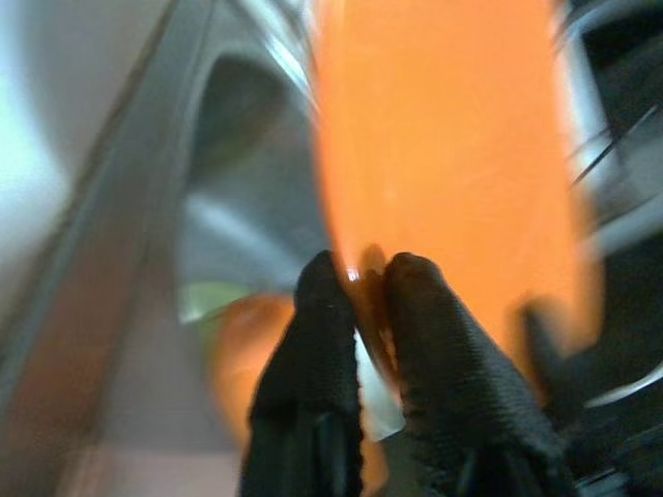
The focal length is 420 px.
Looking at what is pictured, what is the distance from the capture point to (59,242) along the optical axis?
0.113 m

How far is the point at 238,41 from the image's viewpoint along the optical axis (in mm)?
320

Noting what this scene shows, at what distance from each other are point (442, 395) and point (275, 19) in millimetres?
456

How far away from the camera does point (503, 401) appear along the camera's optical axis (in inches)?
2.26

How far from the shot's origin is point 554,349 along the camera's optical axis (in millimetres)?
176

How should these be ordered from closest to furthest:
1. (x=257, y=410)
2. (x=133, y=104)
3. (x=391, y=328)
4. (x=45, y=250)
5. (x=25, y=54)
(x=257, y=410)
(x=391, y=328)
(x=45, y=250)
(x=25, y=54)
(x=133, y=104)

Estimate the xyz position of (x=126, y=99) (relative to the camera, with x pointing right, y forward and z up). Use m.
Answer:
(-0.084, 0.169, 0.063)

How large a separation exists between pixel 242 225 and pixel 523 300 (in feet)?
1.146

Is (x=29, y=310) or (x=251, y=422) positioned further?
(x=29, y=310)

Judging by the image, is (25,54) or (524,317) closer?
(25,54)

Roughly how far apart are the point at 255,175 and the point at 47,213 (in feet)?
1.087

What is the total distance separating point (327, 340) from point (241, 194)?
402 mm

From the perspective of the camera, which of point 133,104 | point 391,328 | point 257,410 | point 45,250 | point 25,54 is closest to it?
point 257,410

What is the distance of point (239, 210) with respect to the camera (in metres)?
0.464

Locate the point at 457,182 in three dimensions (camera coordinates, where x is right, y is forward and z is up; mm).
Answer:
(46, 154, 26)

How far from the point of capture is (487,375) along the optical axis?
60 millimetres

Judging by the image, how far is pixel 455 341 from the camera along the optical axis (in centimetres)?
6.6

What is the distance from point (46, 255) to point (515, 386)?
113 millimetres

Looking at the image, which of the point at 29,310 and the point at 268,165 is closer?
the point at 29,310

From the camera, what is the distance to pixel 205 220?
0.443 metres

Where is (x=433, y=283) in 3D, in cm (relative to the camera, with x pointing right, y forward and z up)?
(1.9, 7.9, -0.6)

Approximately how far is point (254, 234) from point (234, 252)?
0.031 meters

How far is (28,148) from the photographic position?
0.120 meters
